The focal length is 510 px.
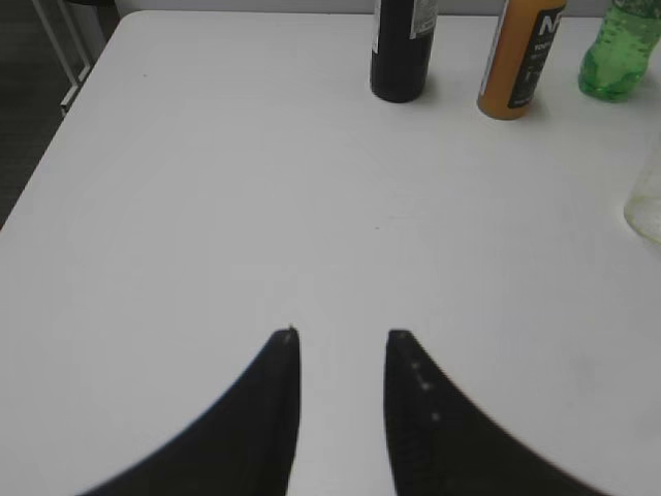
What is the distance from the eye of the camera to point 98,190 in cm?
46.2

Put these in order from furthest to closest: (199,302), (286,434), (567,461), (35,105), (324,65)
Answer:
(35,105) > (324,65) > (199,302) > (567,461) > (286,434)

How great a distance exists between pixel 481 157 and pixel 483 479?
0.463 metres

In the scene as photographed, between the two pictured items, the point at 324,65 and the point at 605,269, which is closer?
the point at 605,269

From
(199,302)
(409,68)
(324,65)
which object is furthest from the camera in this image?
(324,65)

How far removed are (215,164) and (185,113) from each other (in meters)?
0.089

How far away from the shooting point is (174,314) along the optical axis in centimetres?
38.2

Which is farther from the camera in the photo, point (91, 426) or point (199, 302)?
point (199, 302)

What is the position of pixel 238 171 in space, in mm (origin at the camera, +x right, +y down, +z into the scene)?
(-91, -59, 480)

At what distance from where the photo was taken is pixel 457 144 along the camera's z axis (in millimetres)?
509

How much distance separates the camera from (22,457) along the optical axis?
317 mm

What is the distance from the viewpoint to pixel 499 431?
0.078m

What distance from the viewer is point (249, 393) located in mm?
88

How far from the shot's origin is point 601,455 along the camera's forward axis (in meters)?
0.322

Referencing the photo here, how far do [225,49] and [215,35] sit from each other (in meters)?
0.034

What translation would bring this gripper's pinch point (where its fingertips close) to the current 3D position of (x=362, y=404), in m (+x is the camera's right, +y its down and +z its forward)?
(0.017, 0.082, 0.220)

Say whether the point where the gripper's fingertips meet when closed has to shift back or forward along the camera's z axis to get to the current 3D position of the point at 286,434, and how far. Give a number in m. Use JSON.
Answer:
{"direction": "back", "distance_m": 0.022}

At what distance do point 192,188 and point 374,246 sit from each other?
176 millimetres

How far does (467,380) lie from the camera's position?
0.351 metres

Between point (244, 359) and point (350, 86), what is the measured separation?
33.9 cm

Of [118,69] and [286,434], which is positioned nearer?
[286,434]

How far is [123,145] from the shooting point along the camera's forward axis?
50.2 centimetres

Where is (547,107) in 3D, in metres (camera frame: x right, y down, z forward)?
(0.230, -0.134, 0.547)

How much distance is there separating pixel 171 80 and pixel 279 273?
0.297m

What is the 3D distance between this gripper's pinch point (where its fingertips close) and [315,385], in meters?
0.239

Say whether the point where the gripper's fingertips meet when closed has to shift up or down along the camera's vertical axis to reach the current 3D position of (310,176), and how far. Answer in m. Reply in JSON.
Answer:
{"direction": "up", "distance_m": 0.086}

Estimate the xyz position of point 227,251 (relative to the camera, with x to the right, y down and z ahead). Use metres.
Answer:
(-0.088, 0.015, 0.420)
